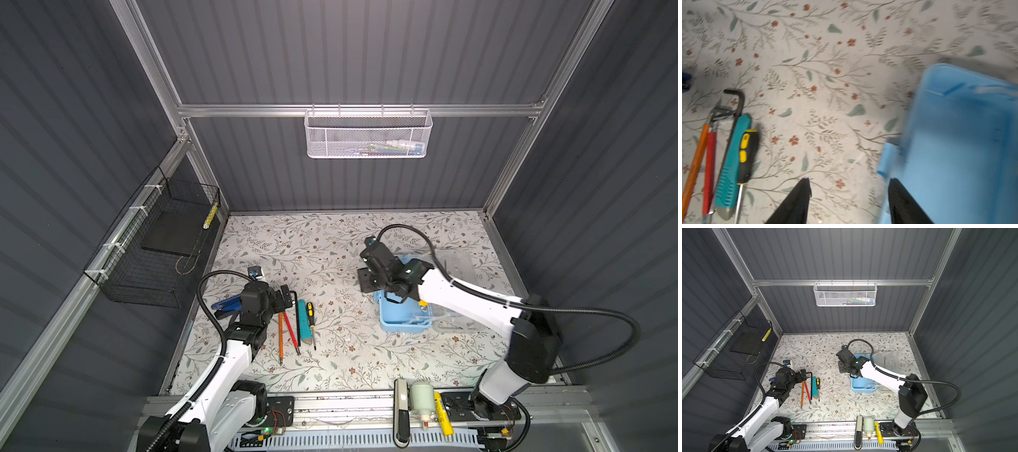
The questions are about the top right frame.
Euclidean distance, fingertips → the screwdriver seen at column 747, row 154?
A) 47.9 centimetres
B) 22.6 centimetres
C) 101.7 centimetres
B
